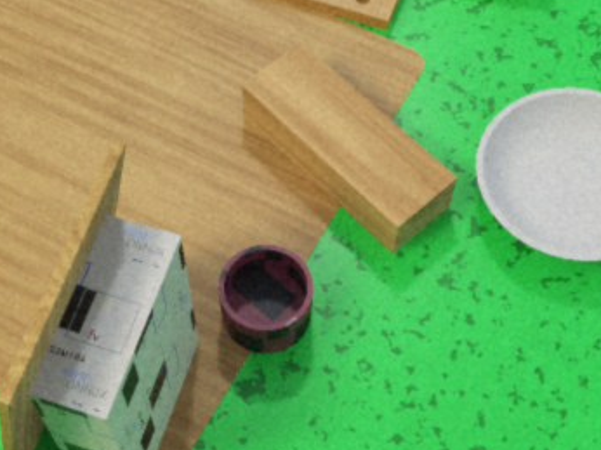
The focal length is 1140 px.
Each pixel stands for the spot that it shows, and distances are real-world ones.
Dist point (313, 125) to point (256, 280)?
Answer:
8 cm.
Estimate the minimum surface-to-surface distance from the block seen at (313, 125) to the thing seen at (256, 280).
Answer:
4 cm.
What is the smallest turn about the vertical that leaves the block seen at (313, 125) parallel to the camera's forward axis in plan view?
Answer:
44°.
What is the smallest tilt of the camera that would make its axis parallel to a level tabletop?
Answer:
61°.
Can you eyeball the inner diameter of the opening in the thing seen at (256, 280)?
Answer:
4 cm.
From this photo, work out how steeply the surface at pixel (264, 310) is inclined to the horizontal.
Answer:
0°.
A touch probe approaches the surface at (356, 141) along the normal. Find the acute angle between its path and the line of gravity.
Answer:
0°.
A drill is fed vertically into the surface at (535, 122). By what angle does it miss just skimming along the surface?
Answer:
47°.
